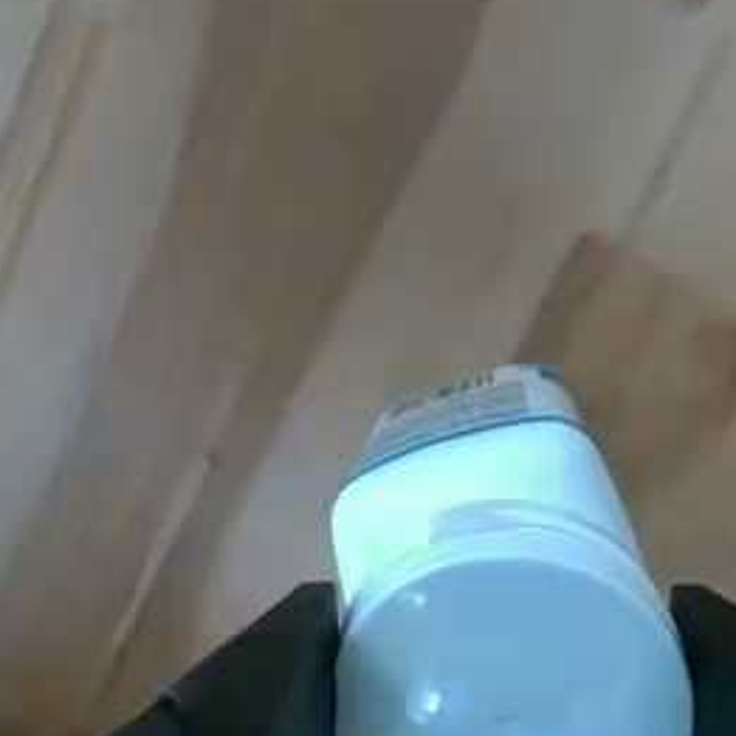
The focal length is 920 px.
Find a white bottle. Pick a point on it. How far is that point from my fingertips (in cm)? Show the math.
Where the fingertips would meet: pixel (519, 632), depth ≈ 11.0 cm
White bottle: pixel (514, 728), depth ≈ 9.7 cm
Ahead = object depth − fingertip depth = 9.7 − 11.0 = -1.3 cm
Right of the fingertips ≈ -0.2 cm
Down from the fingertips ≈ 0.8 cm
Straight-line distance = √(ahead² + right² + down²) = √((-1.3)² + (-0.2)² + 0.8²) = 1.5 cm
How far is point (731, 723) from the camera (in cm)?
8.6
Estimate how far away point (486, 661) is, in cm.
9.6
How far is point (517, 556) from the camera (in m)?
0.095
